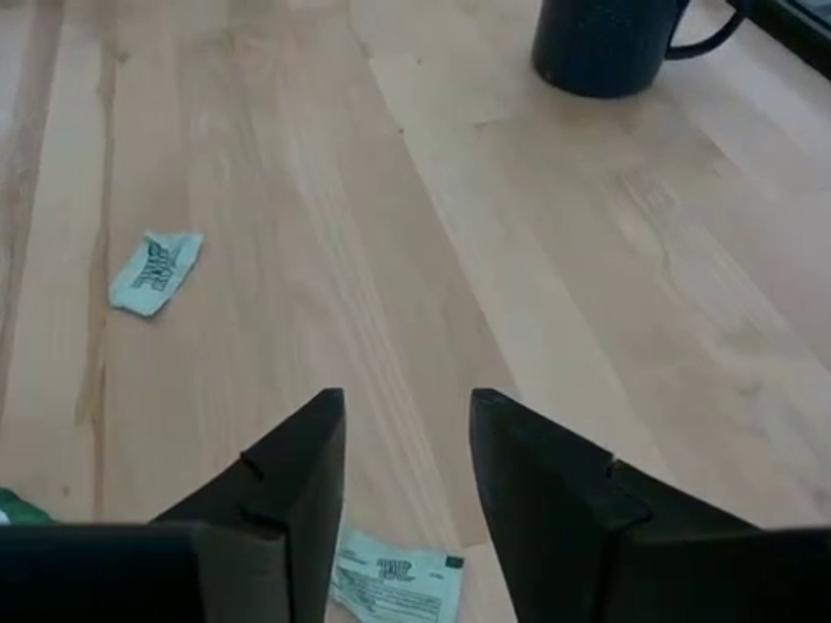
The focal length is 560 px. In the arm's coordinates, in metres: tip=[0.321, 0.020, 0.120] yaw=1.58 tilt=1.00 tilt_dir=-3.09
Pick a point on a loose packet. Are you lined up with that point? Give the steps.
Loose packet: pixel (390, 580)
Going straight down, the gripper lands at: (403, 564)
Offset right in the picture ≈ -0.005 m
Offset up in the picture ≈ -0.005 m
Picture right, in the arm's axes = (cos(yaw), sin(yaw)) = (cos(1.58), sin(1.58)) = (-0.009, 1.000)
Picture up, in the arm's axes = (-sin(yaw), cos(yaw)) = (-1.000, -0.009)
Move = offset right × picture right + offset up × picture up = -0.005 × (-0.009, 1.000) + (-0.005) × (-1.000, -0.009) = (0.005, -0.005) m
Target = tip + move = (0.321, 0.020) + (0.005, -0.005) = (0.326, 0.015) m
Length of the move = √(0.005² + (-0.005)²) = 0.007 m
Lined up (within 0.02 m)? 0.007 < 0.02, so yes
